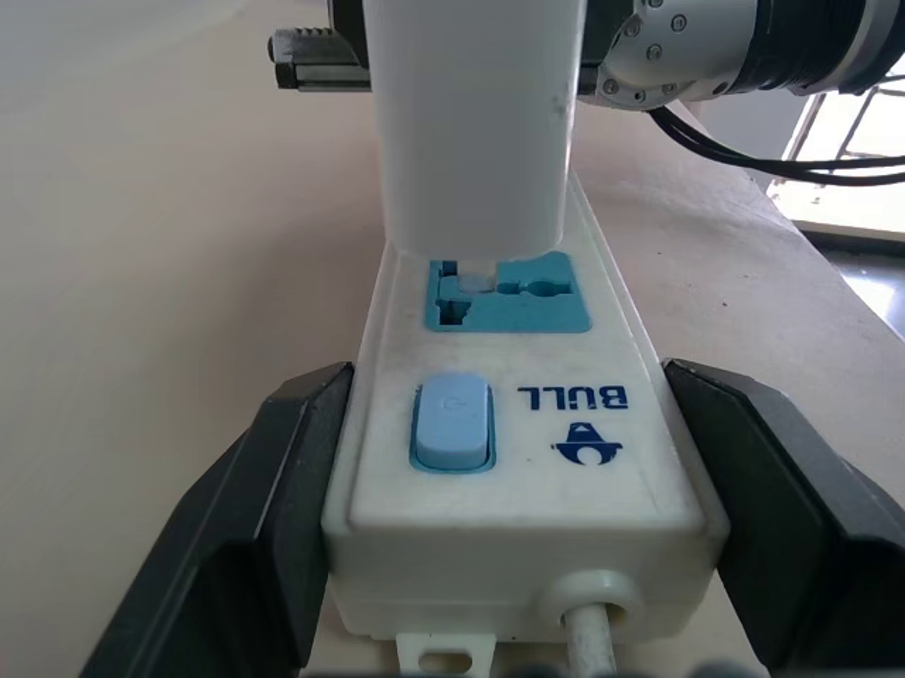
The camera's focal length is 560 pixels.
Find the true width of the blue switch at (454, 410).
Answer: 0.5 inches
Where along the depth axis is the blue switch at (454, 410), counting from the camera?
Answer: 3.4 inches
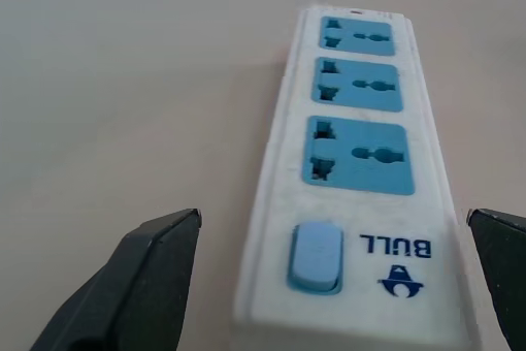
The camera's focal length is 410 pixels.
Where along the depth axis is the blue switch at (317, 249), counting from the camera?
Answer: 3.7 inches
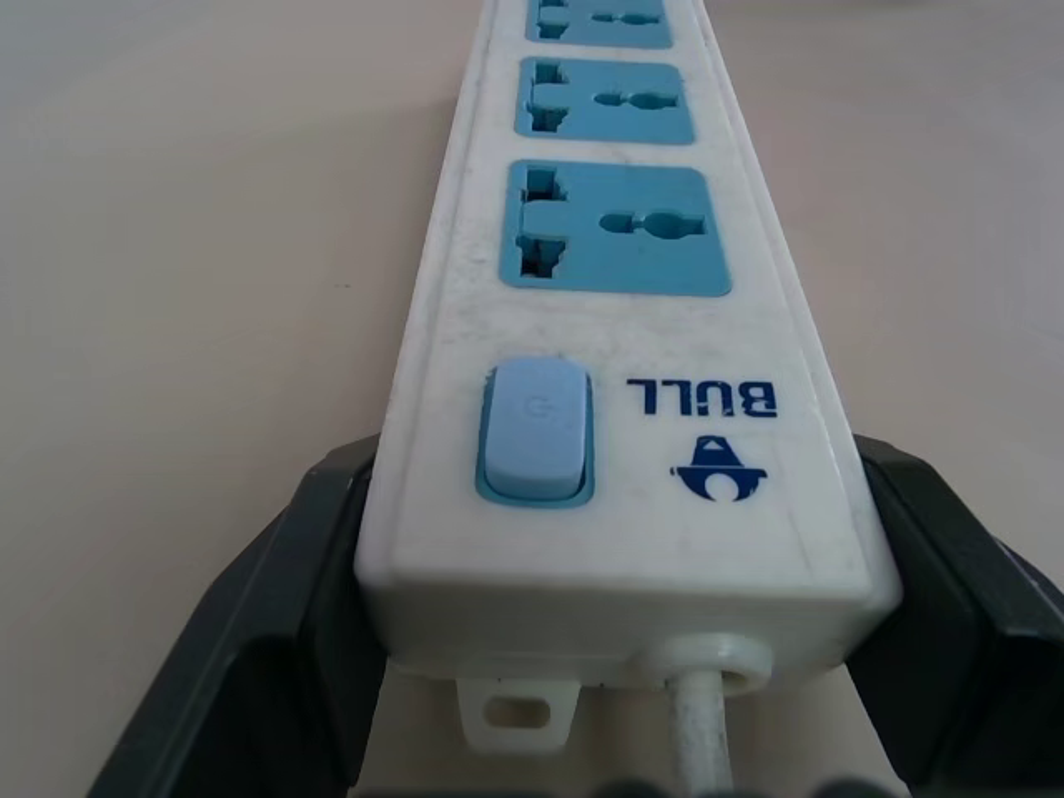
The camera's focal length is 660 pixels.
Where along the depth axis is the power strip at (619, 494), counting from the camera?
Answer: 2.7 inches
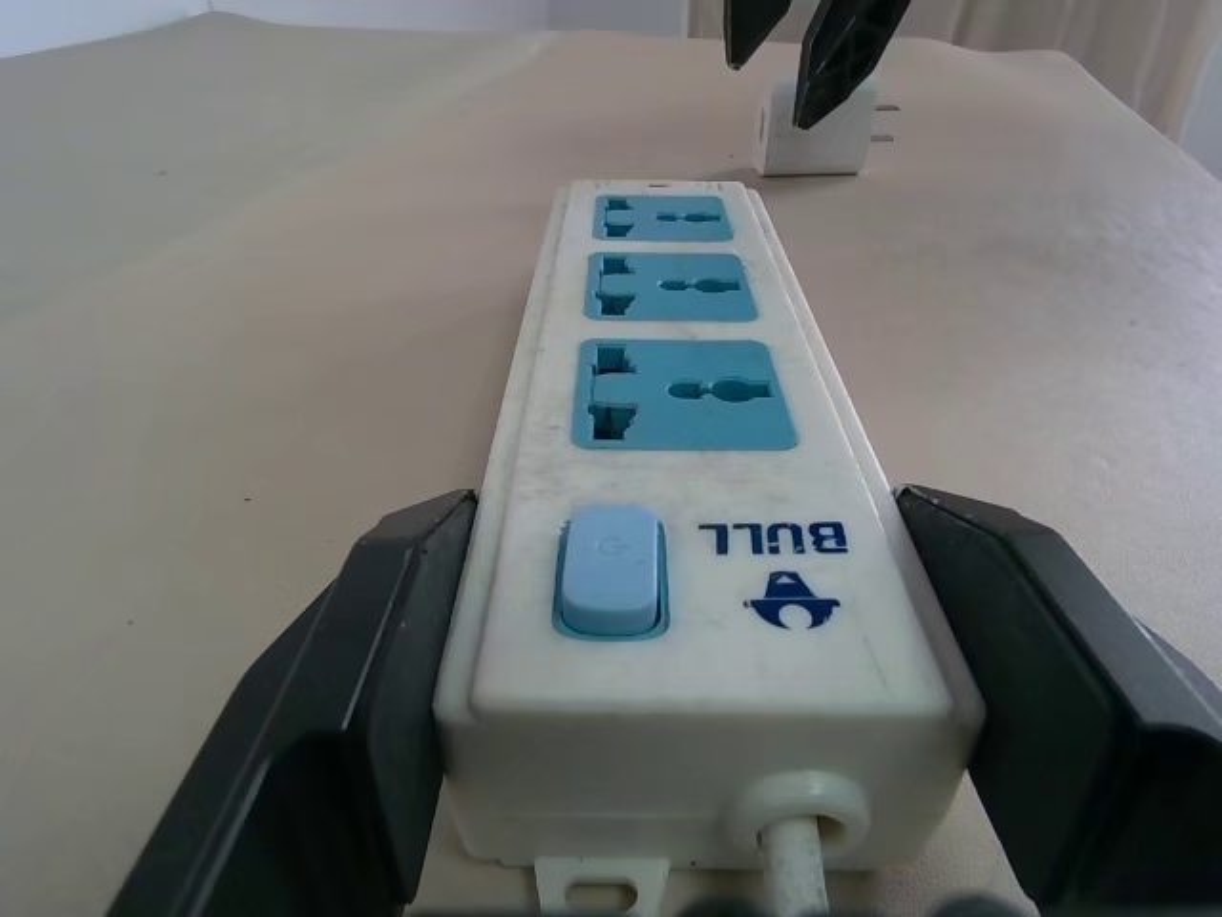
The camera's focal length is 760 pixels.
Where along the depth axis is the blue switch at (613, 549), counting from the camera?
Answer: 3.3 inches
